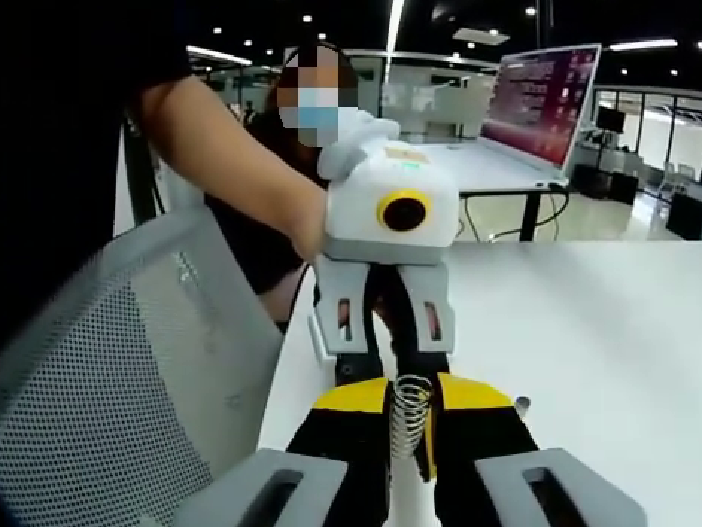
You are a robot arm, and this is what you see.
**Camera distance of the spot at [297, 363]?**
31 cm

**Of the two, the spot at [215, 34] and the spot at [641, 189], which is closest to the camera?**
the spot at [641, 189]

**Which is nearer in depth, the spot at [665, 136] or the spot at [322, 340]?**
the spot at [322, 340]

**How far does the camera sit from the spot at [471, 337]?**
34 cm

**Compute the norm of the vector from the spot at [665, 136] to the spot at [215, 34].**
823 cm

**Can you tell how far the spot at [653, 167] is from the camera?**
338 cm

